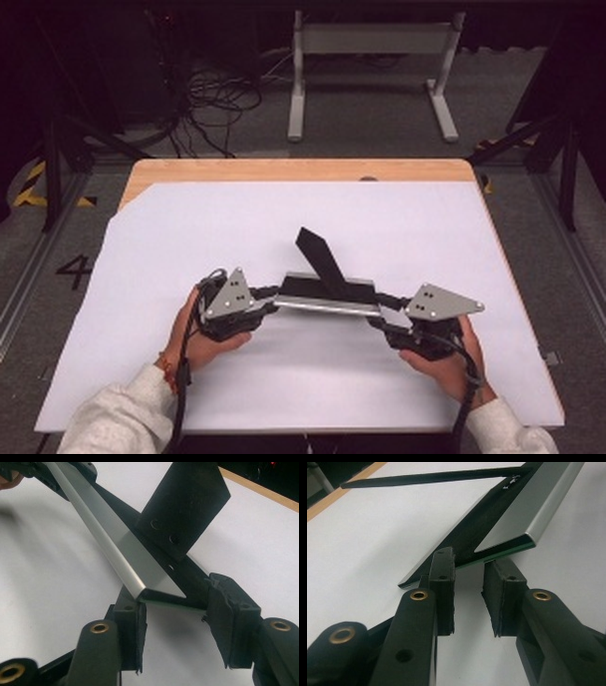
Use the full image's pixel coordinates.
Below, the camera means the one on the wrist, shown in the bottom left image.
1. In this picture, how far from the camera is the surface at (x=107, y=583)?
around 21.1 centimeters
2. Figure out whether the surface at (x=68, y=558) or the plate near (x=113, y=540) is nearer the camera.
the plate near (x=113, y=540)
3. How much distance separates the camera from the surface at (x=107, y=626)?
around 6.7 centimeters
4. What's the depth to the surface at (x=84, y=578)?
around 21.2 centimeters
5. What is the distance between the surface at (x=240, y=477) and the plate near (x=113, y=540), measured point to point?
around 47.3 centimeters
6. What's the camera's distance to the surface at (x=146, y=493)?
around 34.6 centimeters
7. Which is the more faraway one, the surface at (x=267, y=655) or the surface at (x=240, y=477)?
the surface at (x=240, y=477)
